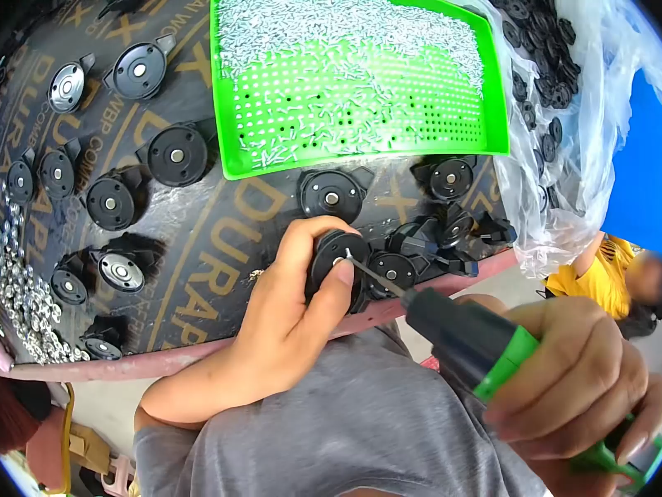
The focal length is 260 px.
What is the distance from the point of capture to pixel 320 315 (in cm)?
14.3

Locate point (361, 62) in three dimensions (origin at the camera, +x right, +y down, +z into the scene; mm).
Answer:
(23, -138, 152)

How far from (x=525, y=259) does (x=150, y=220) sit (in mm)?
428

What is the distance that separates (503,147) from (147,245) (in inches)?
13.70

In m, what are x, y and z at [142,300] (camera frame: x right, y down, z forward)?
(-0.165, 0.046, 0.175)

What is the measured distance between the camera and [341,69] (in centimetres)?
15.0

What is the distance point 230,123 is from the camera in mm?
146

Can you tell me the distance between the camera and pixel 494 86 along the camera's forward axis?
182 millimetres

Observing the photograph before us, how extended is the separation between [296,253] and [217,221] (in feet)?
0.250

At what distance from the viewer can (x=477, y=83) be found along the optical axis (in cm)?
18.0

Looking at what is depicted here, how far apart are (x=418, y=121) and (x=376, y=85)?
47mm

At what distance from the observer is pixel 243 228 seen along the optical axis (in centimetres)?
18.7

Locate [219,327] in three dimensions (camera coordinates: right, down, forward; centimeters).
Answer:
(-10.0, 7.0, 20.5)

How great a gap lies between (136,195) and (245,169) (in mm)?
91

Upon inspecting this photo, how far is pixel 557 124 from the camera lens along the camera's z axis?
0.245m

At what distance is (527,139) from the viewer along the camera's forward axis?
206 millimetres

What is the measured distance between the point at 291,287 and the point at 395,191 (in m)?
0.126

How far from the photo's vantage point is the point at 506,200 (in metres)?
0.248
